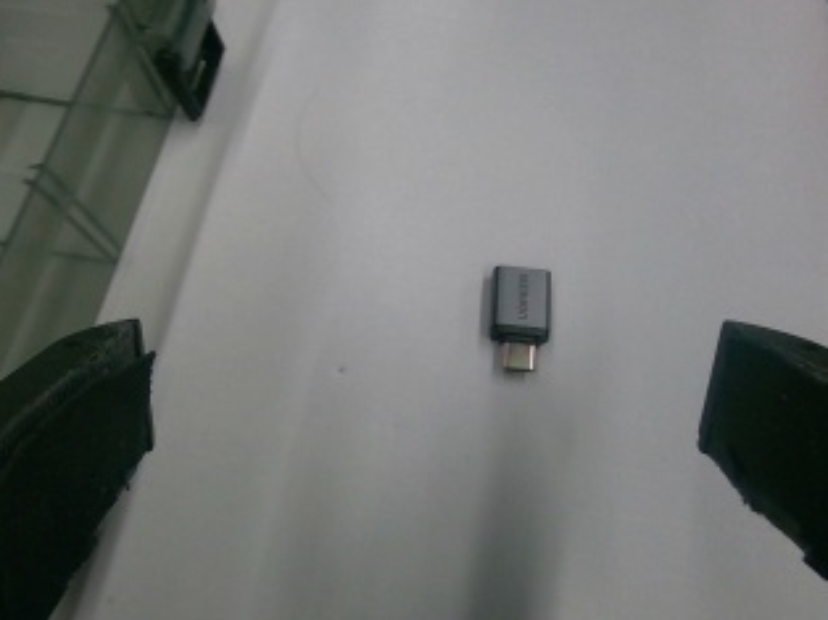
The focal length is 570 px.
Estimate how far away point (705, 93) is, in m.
0.174
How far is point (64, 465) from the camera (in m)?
0.066
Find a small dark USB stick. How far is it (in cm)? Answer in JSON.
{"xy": [520, 283], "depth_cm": 14.6}
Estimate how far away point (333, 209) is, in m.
0.162
